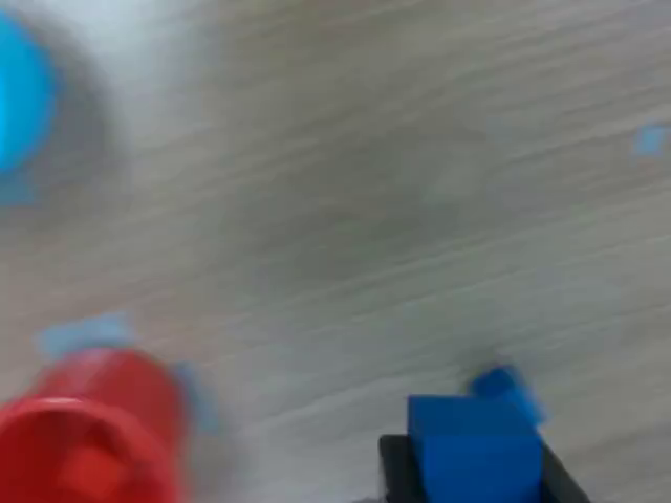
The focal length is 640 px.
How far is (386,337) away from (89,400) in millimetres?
149

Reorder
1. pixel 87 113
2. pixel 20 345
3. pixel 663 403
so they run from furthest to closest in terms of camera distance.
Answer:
pixel 663 403 > pixel 20 345 > pixel 87 113

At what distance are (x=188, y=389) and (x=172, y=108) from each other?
14.7cm

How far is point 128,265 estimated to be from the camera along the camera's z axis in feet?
1.060

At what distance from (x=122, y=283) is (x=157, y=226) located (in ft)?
0.116

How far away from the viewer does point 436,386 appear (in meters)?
0.350

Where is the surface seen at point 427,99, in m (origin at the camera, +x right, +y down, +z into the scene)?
(0.044, -0.074, 0.307)

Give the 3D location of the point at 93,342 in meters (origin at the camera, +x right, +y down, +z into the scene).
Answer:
(-0.124, 0.046, 0.333)

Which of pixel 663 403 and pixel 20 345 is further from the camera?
pixel 663 403

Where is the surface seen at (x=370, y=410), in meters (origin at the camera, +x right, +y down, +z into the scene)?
(0.020, 0.086, 0.353)

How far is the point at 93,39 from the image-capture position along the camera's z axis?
29.3 centimetres

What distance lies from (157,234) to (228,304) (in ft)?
0.165

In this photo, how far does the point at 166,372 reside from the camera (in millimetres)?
340

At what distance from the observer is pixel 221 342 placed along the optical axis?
337 mm

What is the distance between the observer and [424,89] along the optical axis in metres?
0.306

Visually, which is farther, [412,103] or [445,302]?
[445,302]

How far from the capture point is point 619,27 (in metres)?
0.302

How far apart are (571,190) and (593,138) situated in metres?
0.027

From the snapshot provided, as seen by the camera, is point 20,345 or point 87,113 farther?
point 20,345

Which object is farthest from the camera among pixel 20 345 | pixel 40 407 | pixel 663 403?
pixel 663 403

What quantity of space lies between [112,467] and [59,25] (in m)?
0.222

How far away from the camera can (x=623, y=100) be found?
312 mm

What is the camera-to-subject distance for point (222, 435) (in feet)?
1.157
